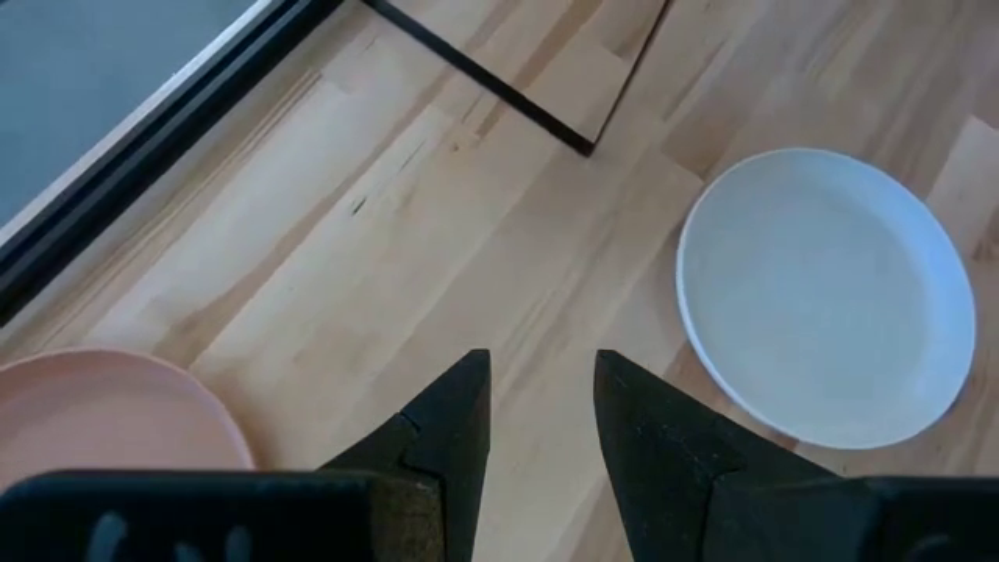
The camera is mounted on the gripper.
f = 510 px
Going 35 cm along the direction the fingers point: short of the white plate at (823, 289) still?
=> No
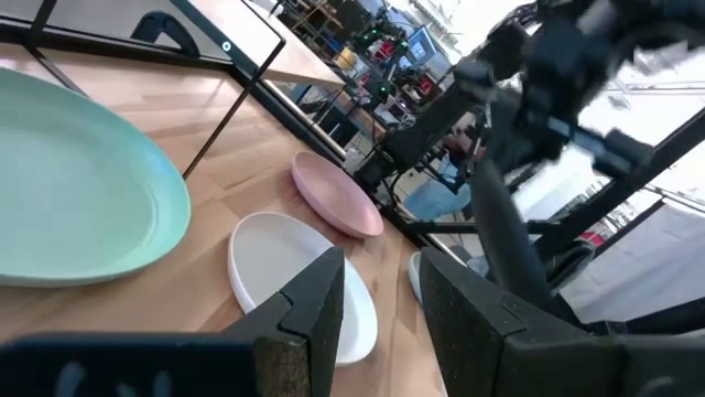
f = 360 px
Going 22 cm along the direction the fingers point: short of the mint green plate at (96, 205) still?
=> No
